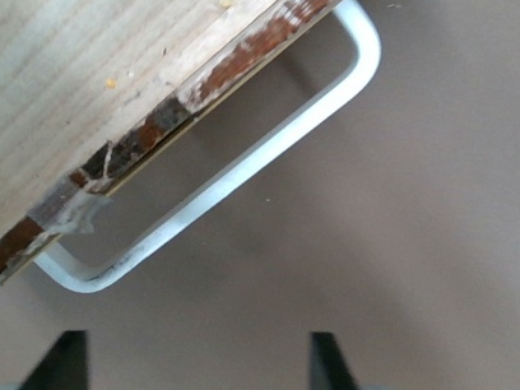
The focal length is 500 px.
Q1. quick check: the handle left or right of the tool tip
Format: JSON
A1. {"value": "left"}

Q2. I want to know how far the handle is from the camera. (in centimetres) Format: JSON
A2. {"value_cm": 21.6}

